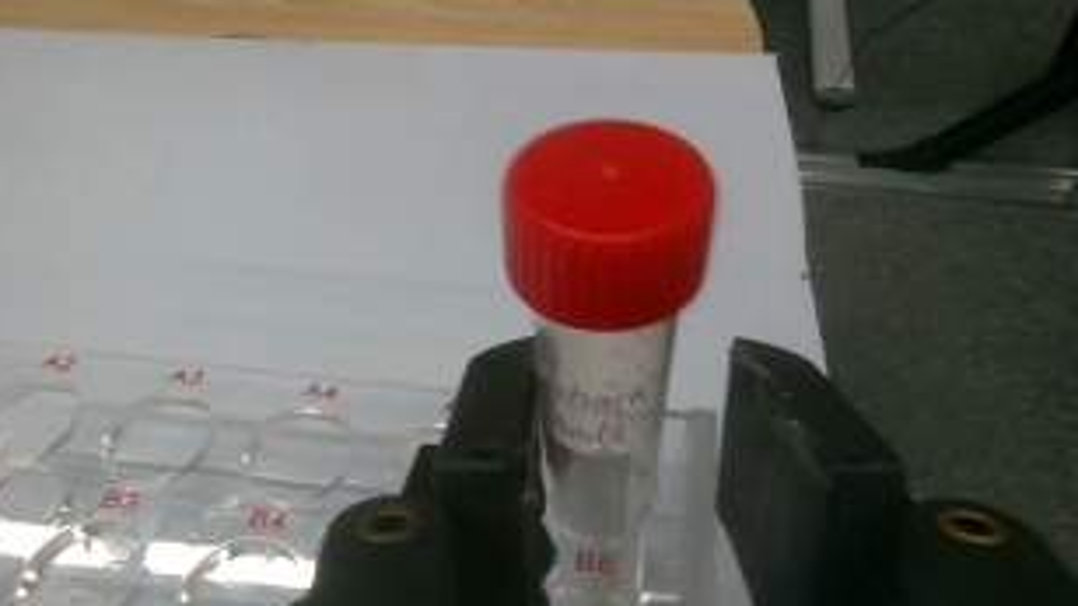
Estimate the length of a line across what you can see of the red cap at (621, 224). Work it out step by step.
Physical size: about 1.9 cm
Edges: (505, 224), (708, 224)
Apparent size = 708 - 505 = 203 px
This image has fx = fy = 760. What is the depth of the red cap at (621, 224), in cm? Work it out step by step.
Distance = focal length * physical size / apparent size = 760 * 1.9 / 203 = 7.1 cm
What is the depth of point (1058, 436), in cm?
91.2
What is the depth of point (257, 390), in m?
0.127
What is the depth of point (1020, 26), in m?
1.471
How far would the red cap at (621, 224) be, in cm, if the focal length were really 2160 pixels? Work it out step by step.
Distance = focal length * physical size / apparent size = 2160 * 1.9 / 203 = 20.2 cm
